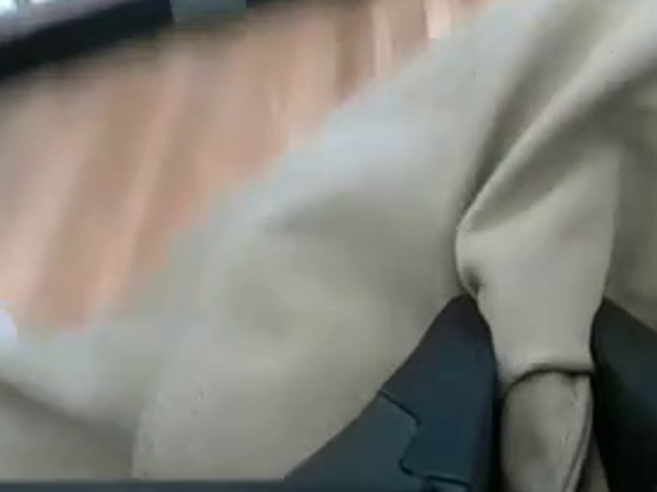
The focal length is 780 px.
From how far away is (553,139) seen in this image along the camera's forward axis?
0.355 feet

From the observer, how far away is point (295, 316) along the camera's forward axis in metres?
0.133

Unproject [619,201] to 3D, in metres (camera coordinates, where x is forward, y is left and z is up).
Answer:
(0.110, -0.043, 0.006)

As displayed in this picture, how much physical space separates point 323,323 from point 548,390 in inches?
2.12

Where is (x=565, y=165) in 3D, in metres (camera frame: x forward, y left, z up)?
(0.109, -0.035, 0.012)

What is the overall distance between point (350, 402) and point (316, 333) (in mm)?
13

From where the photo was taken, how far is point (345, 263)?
0.430 feet

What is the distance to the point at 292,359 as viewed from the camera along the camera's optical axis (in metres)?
0.131

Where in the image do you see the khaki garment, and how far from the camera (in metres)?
(543, 397), 0.083 metres

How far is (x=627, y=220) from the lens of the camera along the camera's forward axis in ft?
0.362

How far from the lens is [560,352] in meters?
0.085

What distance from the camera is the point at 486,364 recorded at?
0.270 ft

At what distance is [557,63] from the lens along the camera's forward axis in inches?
4.94

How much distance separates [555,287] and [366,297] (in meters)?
0.042
